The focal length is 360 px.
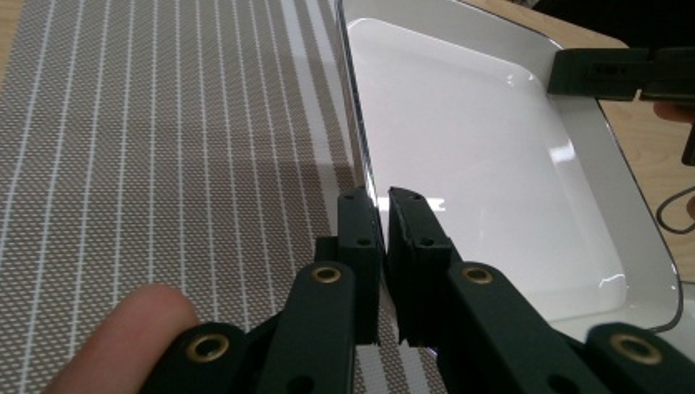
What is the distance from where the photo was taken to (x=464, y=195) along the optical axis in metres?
0.14

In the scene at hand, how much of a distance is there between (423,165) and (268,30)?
186 mm

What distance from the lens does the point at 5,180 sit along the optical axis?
150mm

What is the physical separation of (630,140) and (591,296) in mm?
377

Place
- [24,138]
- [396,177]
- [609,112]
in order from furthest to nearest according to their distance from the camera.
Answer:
[609,112]
[24,138]
[396,177]

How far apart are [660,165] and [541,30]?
0.23m

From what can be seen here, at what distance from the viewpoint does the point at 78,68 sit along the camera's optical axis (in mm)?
187

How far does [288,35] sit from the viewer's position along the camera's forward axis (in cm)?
26.7

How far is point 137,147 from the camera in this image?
180 mm

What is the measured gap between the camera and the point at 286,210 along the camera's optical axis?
0.20 meters

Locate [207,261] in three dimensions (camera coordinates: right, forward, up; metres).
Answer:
(-0.065, 0.167, -0.030)

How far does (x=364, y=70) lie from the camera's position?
0.14 metres

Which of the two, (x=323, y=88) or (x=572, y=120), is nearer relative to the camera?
(x=572, y=120)

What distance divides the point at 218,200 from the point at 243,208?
13 millimetres

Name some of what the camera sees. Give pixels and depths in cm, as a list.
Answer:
- white tray (494, 165): 16.1 cm

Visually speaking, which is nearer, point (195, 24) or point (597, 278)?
point (597, 278)

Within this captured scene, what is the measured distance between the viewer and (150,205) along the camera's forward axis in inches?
6.65

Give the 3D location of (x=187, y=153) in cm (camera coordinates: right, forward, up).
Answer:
(-8.4, 18.9, 2.3)
